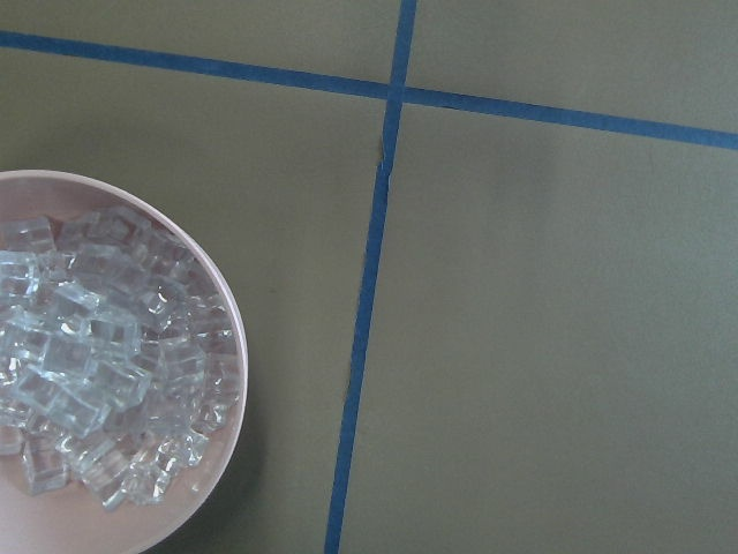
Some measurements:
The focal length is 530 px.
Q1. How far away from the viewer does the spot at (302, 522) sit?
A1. The depth of the spot at (302, 522) is 36.7 centimeters.

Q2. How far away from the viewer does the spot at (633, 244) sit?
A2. The depth of the spot at (633, 244) is 35.5 centimeters.

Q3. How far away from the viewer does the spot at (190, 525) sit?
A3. The depth of the spot at (190, 525) is 36.7 centimeters.

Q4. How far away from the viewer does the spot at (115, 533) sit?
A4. The depth of the spot at (115, 533) is 29.1 centimeters.

